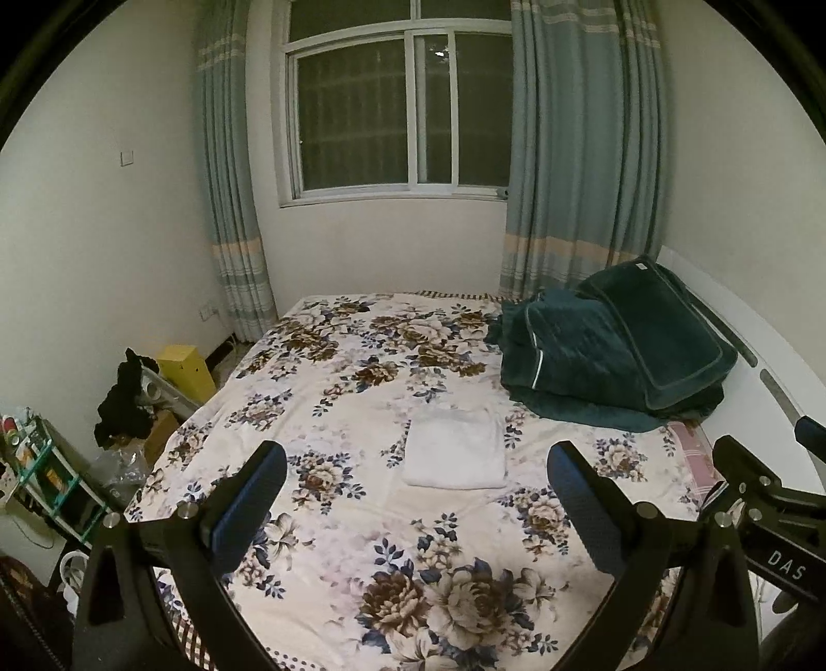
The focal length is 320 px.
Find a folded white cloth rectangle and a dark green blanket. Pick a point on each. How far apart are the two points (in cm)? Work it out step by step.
Folded white cloth rectangle: at (456, 448), depth ≈ 78.2 cm
Dark green blanket: at (609, 356), depth ≈ 81.6 cm
Difference across the image ≈ 52.8 cm
Depth difference = 81.6 - 78.2 = 3.4 cm
Distance = √(difference across the image² + depth difference²) = √(52.8² + 3.4²) = 52.9 cm
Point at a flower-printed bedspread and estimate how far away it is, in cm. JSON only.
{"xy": [362, 516], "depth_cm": 62.4}
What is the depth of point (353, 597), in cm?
46.2
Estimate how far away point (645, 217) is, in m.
1.151
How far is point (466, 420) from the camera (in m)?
0.854
